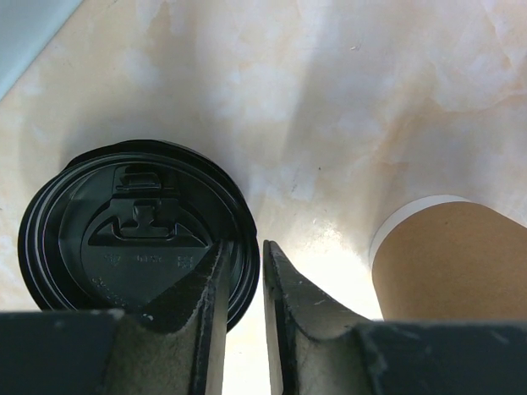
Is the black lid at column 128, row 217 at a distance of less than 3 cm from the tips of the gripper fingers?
No.
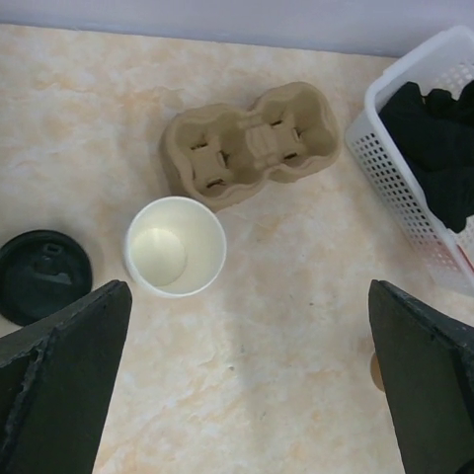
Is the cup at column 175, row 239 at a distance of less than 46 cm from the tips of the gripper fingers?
Yes.
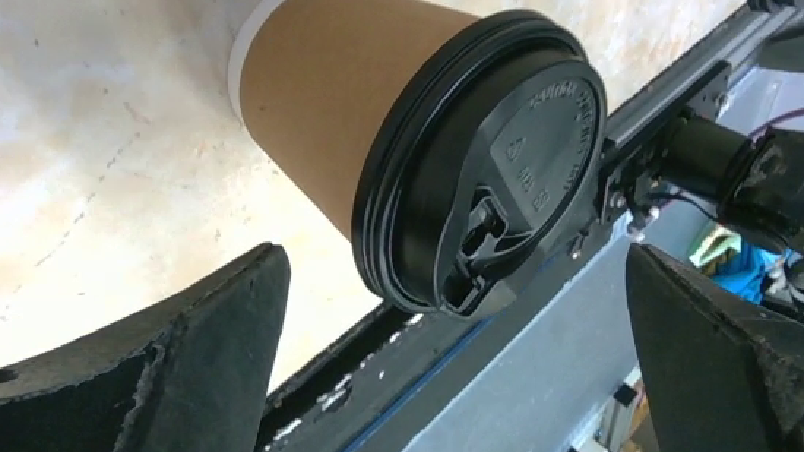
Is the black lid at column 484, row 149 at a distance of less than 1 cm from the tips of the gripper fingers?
No.
